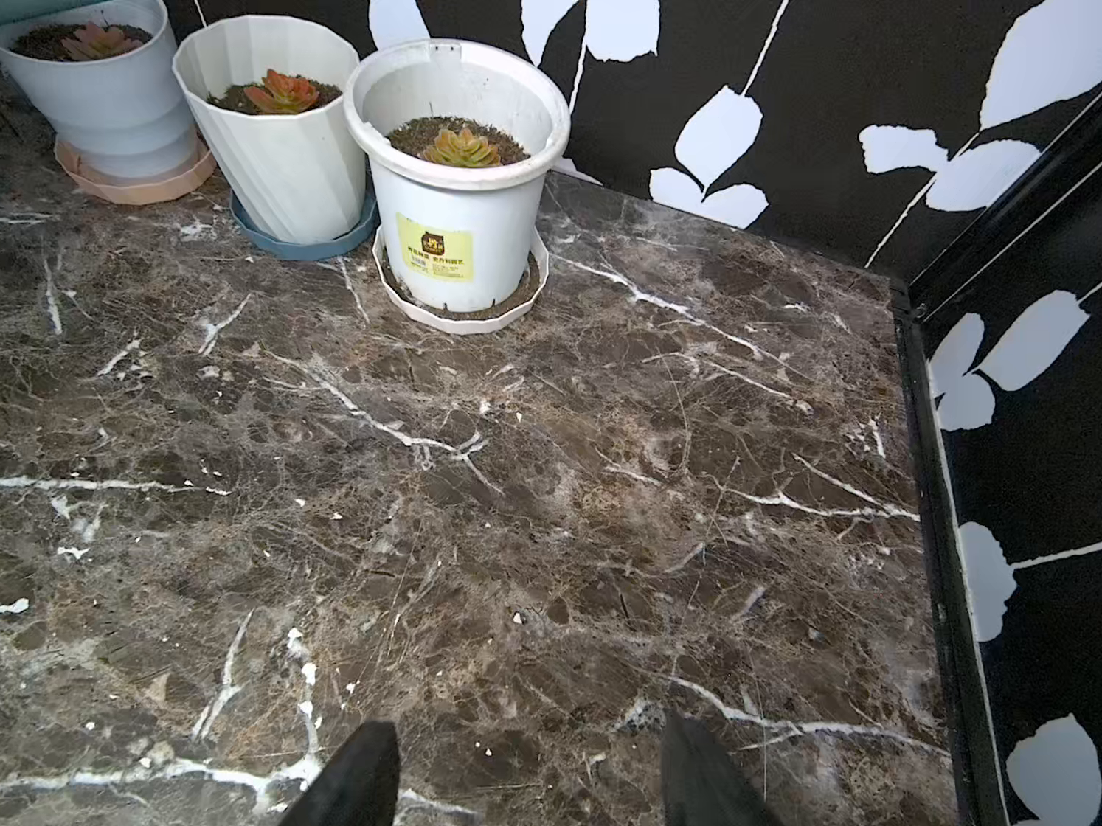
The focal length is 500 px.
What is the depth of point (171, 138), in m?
0.449
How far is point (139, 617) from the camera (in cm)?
31.8
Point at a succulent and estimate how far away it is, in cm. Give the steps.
Location: (464, 149)
Opposite edges: (428, 147), (496, 147)
Span in the image = 496 - 428 = 68 px
Physical span ~ 5.4 cm
Distance from the camera = focal length * physical span / span in the image = 500 * 5.4 / 68 = 39.7 cm
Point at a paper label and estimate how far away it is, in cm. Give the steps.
Location: (434, 250)
Opposite edges: (400, 241), (471, 261)
Span in the image = sqrt((471 - 400)**2 + (261 - 241)**2) = 74 px
Physical span ~ 6.1 cm
Distance from the camera = focal length * physical span / span in the image = 500 * 6.1 / 74 = 41.2 cm
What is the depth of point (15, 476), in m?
0.346
